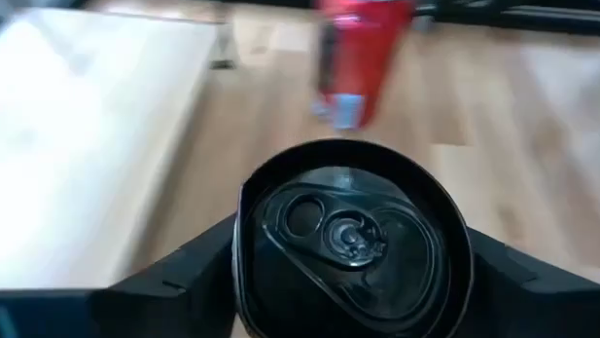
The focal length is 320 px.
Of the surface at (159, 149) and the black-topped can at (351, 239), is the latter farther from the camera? no
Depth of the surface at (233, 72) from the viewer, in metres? 0.332 m
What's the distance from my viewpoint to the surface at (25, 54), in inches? 10.5 in
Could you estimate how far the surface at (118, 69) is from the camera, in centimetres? 26.2 cm
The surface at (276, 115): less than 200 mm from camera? no
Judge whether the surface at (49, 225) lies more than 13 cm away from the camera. yes
